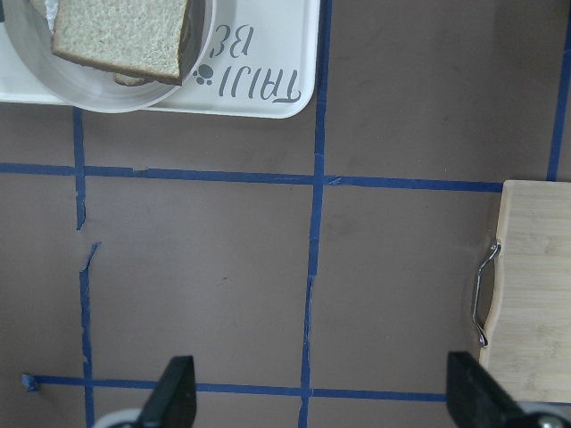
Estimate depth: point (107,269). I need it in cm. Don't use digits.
forty-four centimetres
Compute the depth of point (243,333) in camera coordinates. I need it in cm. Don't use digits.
forty-five centimetres
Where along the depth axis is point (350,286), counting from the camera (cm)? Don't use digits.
forty-four centimetres
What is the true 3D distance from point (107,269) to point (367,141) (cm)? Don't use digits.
thirty centimetres
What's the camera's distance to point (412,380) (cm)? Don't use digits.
forty-six centimetres
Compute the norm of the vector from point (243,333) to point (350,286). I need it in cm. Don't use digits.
thirteen centimetres
